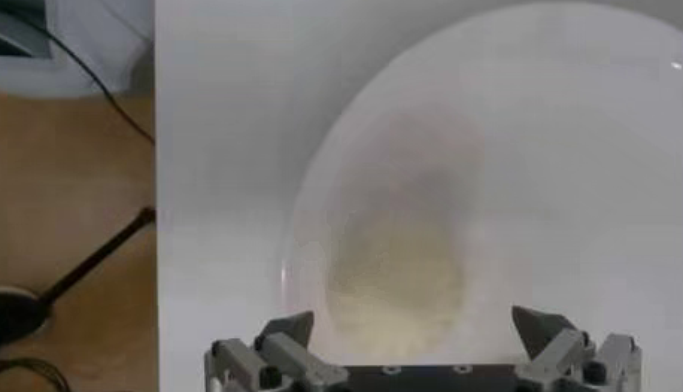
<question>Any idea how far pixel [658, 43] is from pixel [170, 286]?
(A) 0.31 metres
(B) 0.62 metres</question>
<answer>(A) 0.31 metres</answer>
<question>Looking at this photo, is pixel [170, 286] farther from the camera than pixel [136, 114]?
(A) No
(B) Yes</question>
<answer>(A) No</answer>
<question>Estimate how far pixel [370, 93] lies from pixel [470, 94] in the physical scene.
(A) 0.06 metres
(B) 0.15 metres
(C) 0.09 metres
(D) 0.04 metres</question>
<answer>(A) 0.06 metres</answer>
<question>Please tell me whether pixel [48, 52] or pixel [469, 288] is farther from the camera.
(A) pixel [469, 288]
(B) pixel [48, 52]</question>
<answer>(B) pixel [48, 52]</answer>
